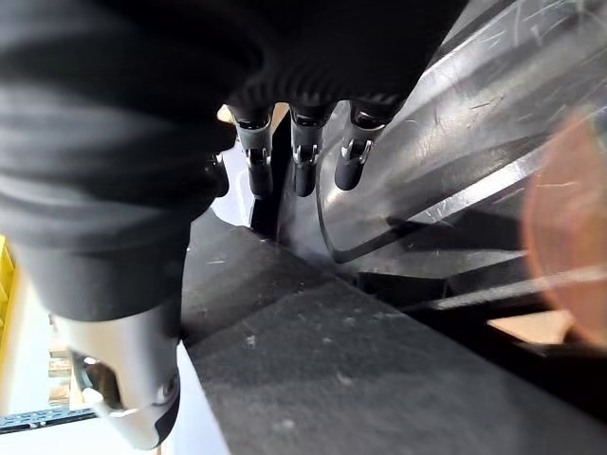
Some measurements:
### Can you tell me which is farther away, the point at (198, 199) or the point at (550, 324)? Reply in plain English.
The point at (550, 324).

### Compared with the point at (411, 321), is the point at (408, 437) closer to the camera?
Yes

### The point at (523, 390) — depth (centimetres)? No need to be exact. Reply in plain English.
Around 7 cm.

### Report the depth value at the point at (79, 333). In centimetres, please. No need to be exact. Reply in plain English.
Estimated at 6 cm.

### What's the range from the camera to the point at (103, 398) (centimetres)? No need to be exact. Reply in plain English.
8 cm from the camera.

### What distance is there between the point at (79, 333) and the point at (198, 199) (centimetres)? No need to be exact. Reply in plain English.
About 4 cm apart.

